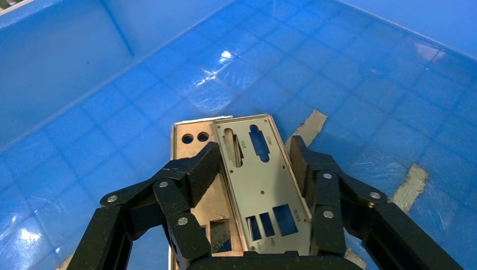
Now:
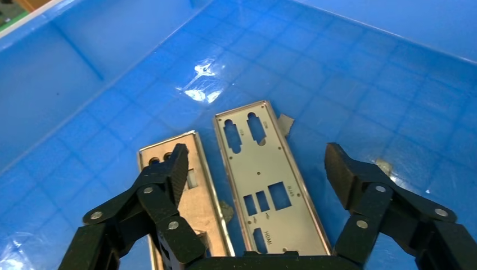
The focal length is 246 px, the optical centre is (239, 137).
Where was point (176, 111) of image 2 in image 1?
[206, 95]
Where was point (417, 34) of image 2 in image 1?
[462, 43]
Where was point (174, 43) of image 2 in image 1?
[207, 27]
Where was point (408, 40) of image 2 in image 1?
[450, 49]
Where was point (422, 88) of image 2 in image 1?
[463, 98]
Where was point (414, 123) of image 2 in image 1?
[453, 133]
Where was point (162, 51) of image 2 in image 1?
[195, 34]
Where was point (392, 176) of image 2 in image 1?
[428, 184]
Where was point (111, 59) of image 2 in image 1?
[144, 35]
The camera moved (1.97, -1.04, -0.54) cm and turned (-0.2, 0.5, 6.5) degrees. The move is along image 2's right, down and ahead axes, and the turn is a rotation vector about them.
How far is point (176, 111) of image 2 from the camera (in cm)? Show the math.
In image 1: (206, 95)
Lens distortion: small
Without the rotation = (206, 95) rotated by (0.2, -0.5, -6.5) degrees = (199, 98)
Shift in x = 199 - 176 = 23 px
Pixels from centre = 199 - 239 = -40 px
Depth = (focal length * move right - pixels from centre * move ahead) / shift = (246 * 1.97 - (-40) * (-0.54)) / 23 = (484.62 - 21.6) / 23 = 463.02 / 23 = 20.1 cm
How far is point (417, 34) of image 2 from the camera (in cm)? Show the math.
In image 1: (462, 43)
Lens distortion: small
Without the rotation = (462, 43) rotated by (0.2, -0.5, -6.5) degrees = (446, 18)
Shift in x = 446 - 417 = 29 px
Pixels from centre = 446 - 239 = 207 px
Depth = (focal length * move right - pixels from centre * move ahead) / shift = (246 * 1.97 - 207 * (-0.54)) / 29 = (484.62 - (-111.78)) / 29 = 596.4 / 29 = 20.6 cm
